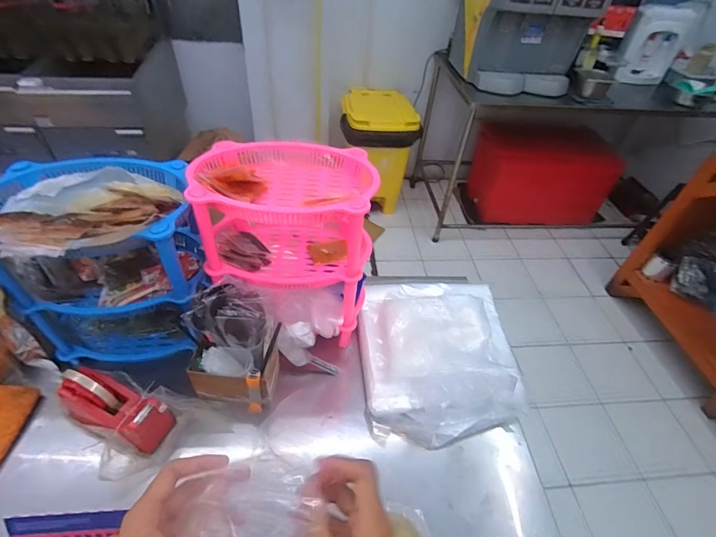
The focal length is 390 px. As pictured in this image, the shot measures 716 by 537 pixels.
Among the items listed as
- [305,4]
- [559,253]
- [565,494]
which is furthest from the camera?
[559,253]

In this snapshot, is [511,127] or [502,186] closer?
[511,127]

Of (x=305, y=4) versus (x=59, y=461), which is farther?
(x=305, y=4)

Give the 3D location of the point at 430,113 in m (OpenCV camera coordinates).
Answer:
(0.428, -0.919, 2.301)

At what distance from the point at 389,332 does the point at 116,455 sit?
48.1 cm

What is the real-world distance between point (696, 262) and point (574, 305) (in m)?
0.538

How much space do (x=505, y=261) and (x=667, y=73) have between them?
113.9cm

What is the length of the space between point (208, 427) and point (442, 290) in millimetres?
531

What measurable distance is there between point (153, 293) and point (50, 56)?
164.8 cm

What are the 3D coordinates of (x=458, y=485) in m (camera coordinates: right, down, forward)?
(0.159, 0.342, 0.612)

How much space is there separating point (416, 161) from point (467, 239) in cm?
62.9

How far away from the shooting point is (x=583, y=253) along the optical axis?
2274 millimetres

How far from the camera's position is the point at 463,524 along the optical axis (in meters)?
0.567

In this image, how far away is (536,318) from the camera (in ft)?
6.739

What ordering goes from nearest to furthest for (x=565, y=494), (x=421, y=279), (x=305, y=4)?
(x=421, y=279) < (x=565, y=494) < (x=305, y=4)

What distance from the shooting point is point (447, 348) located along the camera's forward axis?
0.716 metres

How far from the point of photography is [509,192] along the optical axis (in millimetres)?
2325

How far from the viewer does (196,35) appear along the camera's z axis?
1.993m

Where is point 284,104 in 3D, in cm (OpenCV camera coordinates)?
(-38.3, -85.2, 201.8)

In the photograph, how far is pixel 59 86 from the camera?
150.5cm

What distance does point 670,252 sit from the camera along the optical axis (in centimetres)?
174.3

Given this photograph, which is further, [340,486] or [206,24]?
[206,24]

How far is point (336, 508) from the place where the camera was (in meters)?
0.349
